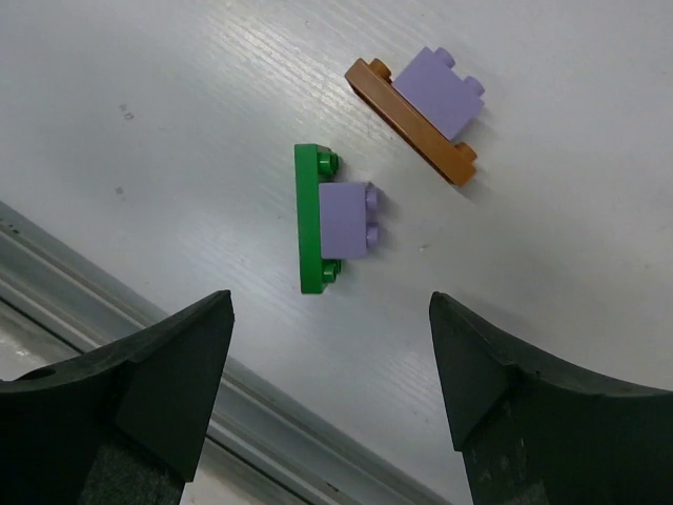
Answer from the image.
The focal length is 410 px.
Prompt: How much does the purple brick measure along its longest side? Answer in a sentence.
Response: The estimated length of the purple brick is 3.2 centimeters.

Prompt: What gripper opening do I need for the purple brick? Answer in a sentence.
Response: Measured across, the purple brick comes to 1.9 centimeters.

Prompt: what depth is the purple brick at
Answer in a sentence.
Response: In camera coordinates, the purple brick has a depth of 15.7 centimeters.

Prompt: What is the distance between the camera and the metal rail? Answer in a sentence.
Response: The picture puts the metal rail at a depth of 23.3 centimeters.

